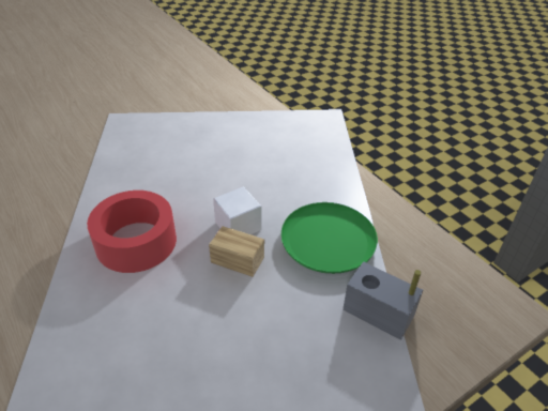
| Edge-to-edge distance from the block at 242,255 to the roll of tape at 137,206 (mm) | 57 |
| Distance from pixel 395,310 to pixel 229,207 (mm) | 255 |
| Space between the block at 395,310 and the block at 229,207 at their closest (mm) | 160 |
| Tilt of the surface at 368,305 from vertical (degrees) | 0 |
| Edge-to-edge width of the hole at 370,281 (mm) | 21 |
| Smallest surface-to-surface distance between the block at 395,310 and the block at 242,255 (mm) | 121 |
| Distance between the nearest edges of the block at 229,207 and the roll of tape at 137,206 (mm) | 58 |
